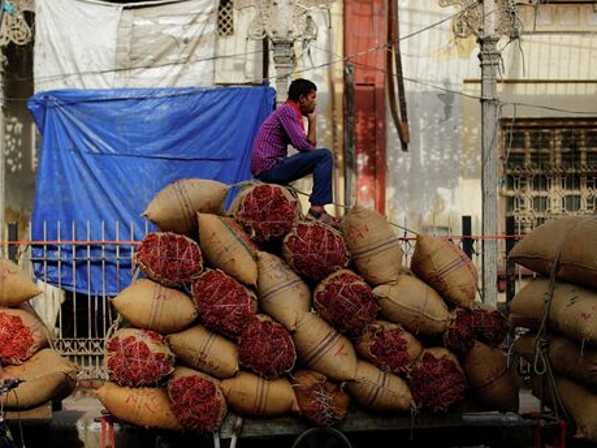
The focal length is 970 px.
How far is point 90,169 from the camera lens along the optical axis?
11.4 m

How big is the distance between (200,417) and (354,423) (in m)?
1.20

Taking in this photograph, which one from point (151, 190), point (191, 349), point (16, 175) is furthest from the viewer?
point (16, 175)

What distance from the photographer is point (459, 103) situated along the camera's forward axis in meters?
15.5

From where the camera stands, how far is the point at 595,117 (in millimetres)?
15849

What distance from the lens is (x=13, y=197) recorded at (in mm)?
14468

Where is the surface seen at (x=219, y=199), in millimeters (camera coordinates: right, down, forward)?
(-612, -186, 7468)

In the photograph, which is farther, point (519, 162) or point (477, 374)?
point (519, 162)

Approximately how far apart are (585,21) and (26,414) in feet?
38.4

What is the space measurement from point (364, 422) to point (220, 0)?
6682 millimetres

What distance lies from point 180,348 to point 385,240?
1756 millimetres

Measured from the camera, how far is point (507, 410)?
24.9 feet

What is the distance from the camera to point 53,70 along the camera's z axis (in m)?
11.9

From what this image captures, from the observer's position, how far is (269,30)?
1162 centimetres

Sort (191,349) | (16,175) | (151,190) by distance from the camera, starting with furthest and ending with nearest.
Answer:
(16,175) > (151,190) > (191,349)

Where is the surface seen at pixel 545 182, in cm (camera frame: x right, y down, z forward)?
(394, -64, 1593)

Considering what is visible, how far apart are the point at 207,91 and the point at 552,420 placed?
6088 millimetres

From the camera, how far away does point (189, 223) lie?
288 inches

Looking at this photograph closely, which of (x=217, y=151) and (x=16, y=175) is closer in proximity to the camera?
(x=217, y=151)

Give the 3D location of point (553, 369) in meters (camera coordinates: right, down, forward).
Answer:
(1.87, 1.07, 7.26)

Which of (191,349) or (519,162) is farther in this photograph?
(519,162)

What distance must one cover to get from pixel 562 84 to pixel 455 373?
9.54 meters

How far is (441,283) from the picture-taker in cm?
752
